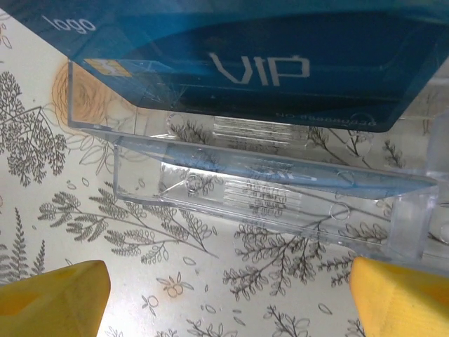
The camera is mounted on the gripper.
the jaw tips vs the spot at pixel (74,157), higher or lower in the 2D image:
Lower.
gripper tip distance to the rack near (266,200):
34 mm.
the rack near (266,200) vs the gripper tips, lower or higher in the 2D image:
Higher.
